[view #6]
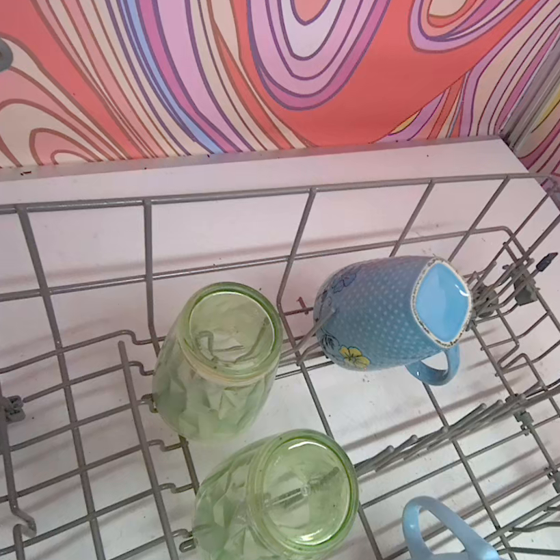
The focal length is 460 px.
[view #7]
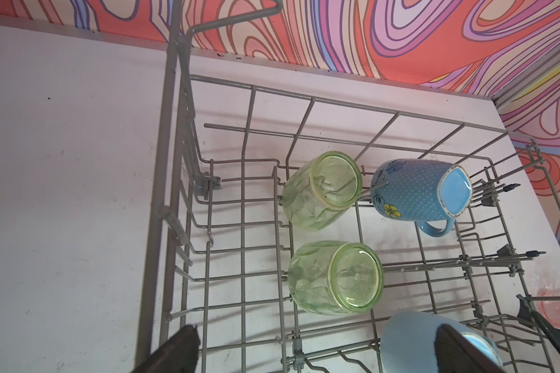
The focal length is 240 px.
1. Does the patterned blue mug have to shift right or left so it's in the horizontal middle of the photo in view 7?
left
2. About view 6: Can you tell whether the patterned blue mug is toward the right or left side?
right
